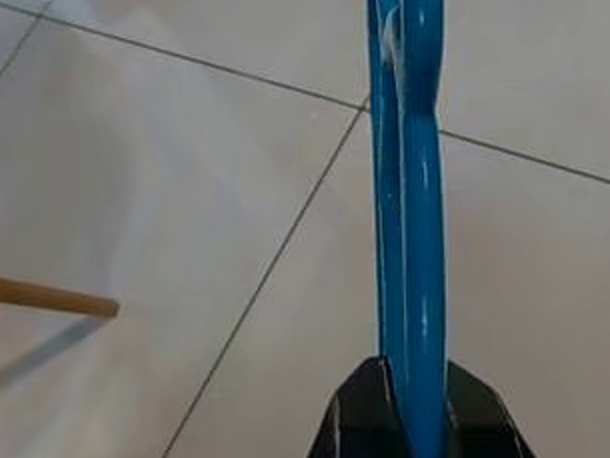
Question: Point column 529, row 193 further away than point column 433, row 159?
Answer: yep

Question: Estimate the distance from the camera to point column 149, row 449. Measure in cm.
Answer: 90.0 centimetres

Question: In this picture, how far from the camera is point column 585, row 47? Measure in cm.
Answer: 91.6 centimetres

